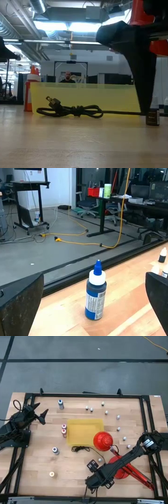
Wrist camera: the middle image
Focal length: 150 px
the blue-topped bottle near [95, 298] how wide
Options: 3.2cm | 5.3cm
3.2cm
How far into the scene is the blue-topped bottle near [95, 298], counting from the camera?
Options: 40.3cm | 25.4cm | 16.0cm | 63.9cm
25.4cm
